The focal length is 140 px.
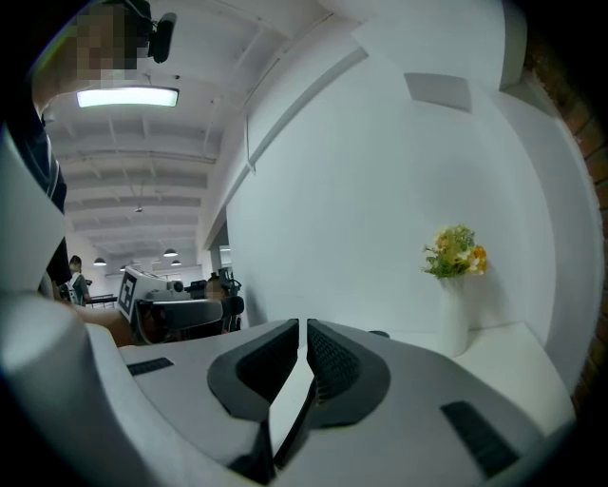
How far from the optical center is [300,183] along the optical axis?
0.796 m

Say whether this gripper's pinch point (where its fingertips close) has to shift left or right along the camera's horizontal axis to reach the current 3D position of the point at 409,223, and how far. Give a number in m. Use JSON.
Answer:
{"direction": "right", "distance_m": 0.367}

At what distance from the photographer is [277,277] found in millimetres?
1007

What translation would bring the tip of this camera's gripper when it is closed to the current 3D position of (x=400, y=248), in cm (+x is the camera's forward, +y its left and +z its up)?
(34.6, -34.5, 4.0)

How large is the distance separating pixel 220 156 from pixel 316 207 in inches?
96.83

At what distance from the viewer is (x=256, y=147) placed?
1084mm

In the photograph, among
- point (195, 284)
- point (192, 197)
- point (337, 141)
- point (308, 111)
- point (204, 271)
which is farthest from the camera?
point (204, 271)

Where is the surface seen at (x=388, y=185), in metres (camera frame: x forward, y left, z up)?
(0.467, -0.310, 0.223)

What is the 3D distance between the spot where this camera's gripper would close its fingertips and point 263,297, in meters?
1.210

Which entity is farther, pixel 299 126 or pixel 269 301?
pixel 269 301

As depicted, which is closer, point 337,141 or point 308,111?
point 337,141

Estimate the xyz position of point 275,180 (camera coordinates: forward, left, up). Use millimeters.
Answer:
(985, 216, 474)

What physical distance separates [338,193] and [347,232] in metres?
0.184

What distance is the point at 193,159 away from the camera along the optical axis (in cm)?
203.2

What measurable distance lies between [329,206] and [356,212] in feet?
0.482

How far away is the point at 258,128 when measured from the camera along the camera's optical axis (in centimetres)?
105.4

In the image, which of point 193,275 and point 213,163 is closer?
point 213,163

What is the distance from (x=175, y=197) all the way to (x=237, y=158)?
3.931 m

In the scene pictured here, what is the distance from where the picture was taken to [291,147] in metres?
0.843

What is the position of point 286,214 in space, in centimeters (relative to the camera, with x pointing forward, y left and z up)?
(90.4, 11.7, 19.6)

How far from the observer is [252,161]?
1.191 meters

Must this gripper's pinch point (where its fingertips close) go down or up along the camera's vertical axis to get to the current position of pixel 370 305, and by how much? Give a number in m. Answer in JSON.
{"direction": "down", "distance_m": 0.197}

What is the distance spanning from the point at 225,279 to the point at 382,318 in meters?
1.181

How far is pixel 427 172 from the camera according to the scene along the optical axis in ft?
1.180

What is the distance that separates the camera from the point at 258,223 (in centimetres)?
118.2

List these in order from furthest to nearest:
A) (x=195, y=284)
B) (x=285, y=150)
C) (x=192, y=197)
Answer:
(x=192, y=197) > (x=195, y=284) > (x=285, y=150)

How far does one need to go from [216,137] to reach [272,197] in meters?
2.255
